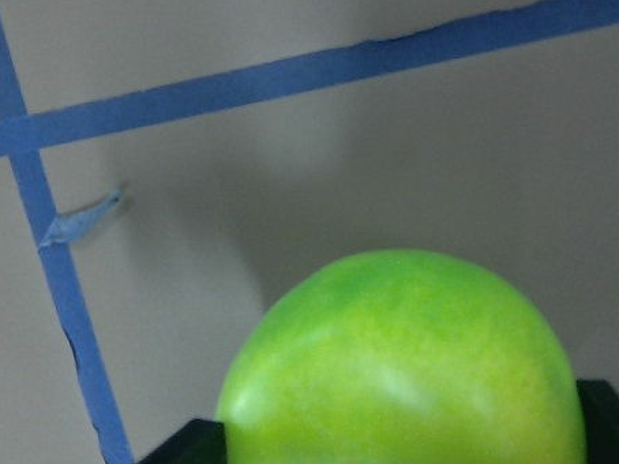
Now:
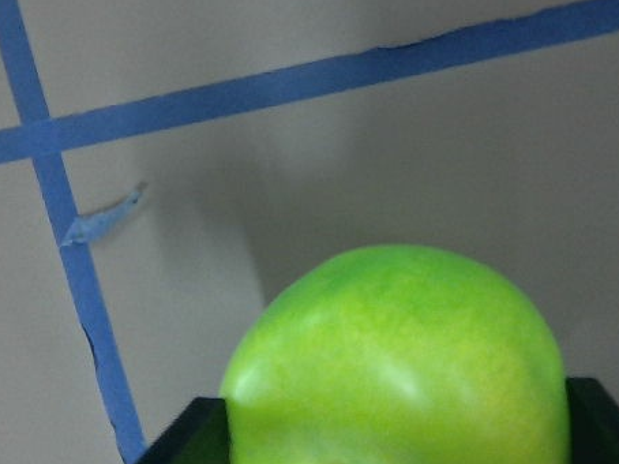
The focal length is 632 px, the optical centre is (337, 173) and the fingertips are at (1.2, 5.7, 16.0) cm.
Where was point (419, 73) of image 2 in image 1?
[412, 66]
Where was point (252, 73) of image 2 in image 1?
[238, 67]
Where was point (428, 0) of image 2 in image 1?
out of view
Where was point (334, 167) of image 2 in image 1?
[325, 165]
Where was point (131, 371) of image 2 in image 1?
[114, 374]
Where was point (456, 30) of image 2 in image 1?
[450, 22]
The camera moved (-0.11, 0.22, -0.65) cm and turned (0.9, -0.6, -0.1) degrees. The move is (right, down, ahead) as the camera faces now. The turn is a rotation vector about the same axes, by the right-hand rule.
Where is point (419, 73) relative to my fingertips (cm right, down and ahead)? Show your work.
Match in image 1: (412, 66)
Lens distortion: small
With the camera's turn undone = (412, 66) rotated by (-0.9, 0.6, 0.1) degrees = (419, 76)
Disparity in y = 76 - 73 = 3 px, too small to triangulate
Estimated depth: about 16.9 cm
Right of the camera = (x - centre x) * depth / focal length = (419 - 337) * 16.9 / 632 = 2.2 cm
Down from the camera = (y - centre y) * depth / focal length = (73 - 173) * 16.9 / 632 = -2.7 cm
Offset = (right, down, depth) - fingertips = (2.2, -2.7, 16.9) - (1.2, 5.7, 16.0) = (1.0, -8.4, 0.9) cm
Would the fingertips close on that exact spot? no
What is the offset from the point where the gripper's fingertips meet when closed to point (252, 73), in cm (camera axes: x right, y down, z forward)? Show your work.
Match in image 1: (238, 67)
Lens distortion: small
With the camera's turn undone = (238, 67) rotated by (-0.9, 0.6, 0.1) degrees = (245, 77)
Disparity in x = 245 - 252 = -7 px, too small to triangulate
Estimated depth: about 17.3 cm
Right of the camera = (x - centre x) * depth / focal length = (252 - 337) * 17.3 / 632 = -2.3 cm
Down from the camera = (y - centre y) * depth / focal length = (73 - 173) * 17.3 / 632 = -2.7 cm
Offset = (right, down, depth) - fingertips = (-2.3, -2.7, 17.3) - (1.2, 5.7, 16.0) = (-3.5, -8.4, 1.3) cm
Would the fingertips close on that exact spot? no
